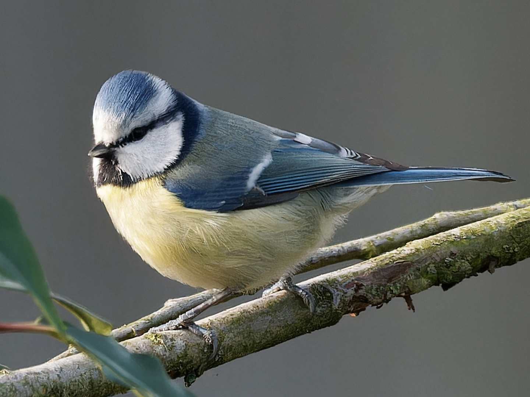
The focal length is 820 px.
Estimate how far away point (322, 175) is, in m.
0.21
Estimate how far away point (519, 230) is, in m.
0.22
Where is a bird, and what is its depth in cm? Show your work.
Pixel: (228, 187)
Edges: (95, 162), (508, 181)
Span in pixels = √((508 − 95)² + (181 − 162)²) = 413 px
Real span ≈ 10.0 cm
Depth = focal length × real span ÷ span in pixels = 820 × 10.0 ÷ 413 = 19.9 cm
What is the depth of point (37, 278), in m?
0.12
